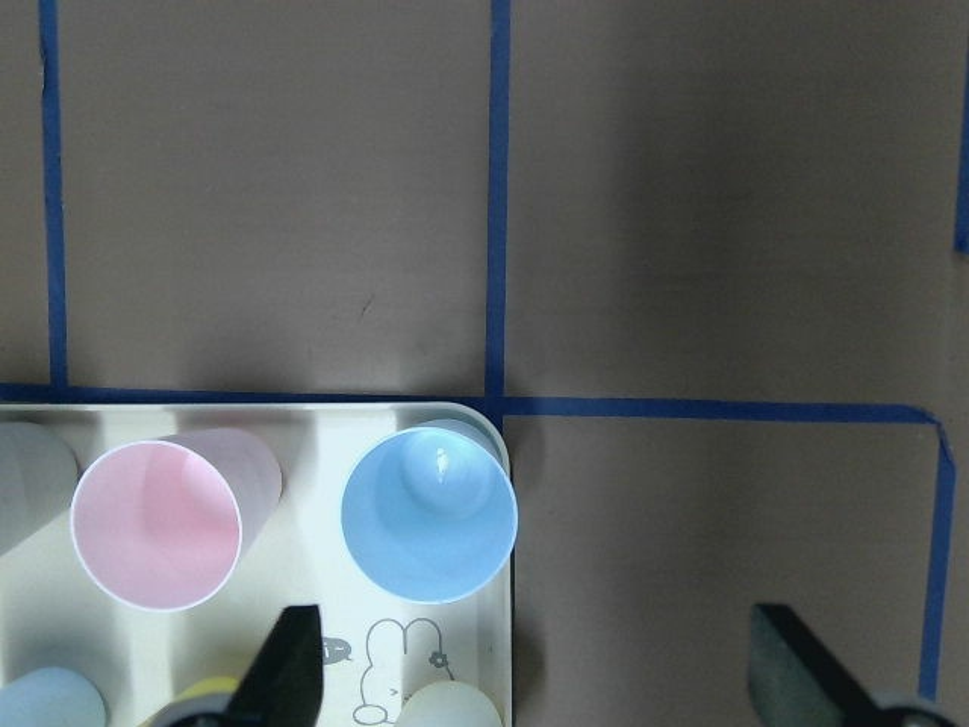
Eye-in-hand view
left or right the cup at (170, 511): Left
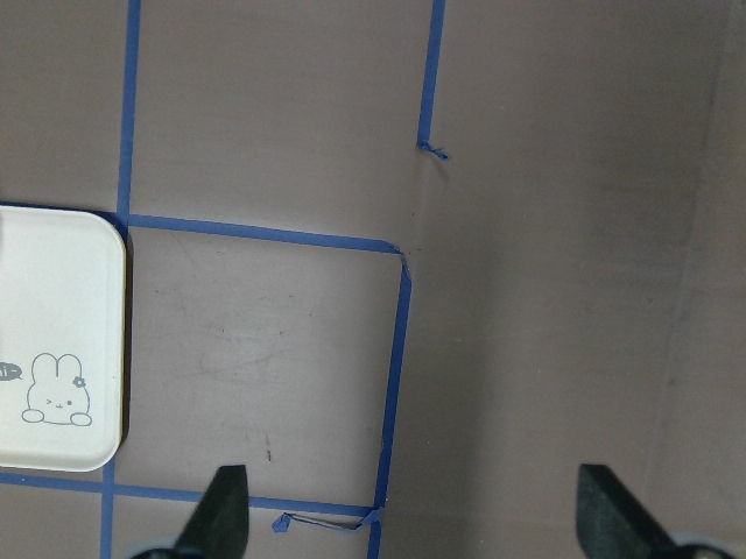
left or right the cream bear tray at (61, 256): Left
